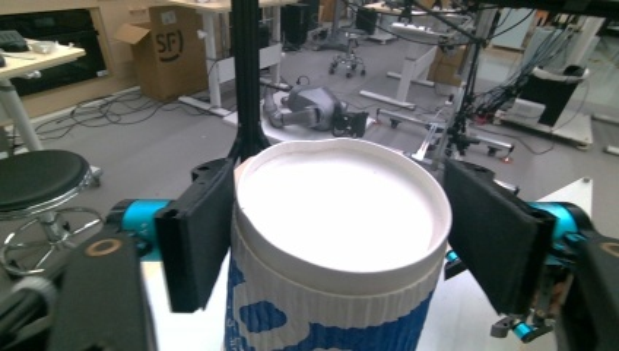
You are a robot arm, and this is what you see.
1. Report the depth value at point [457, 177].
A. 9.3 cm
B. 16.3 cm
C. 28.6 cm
A
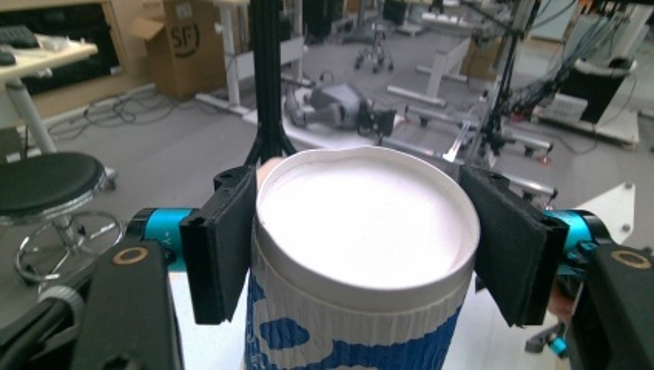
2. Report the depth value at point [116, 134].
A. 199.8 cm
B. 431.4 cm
A
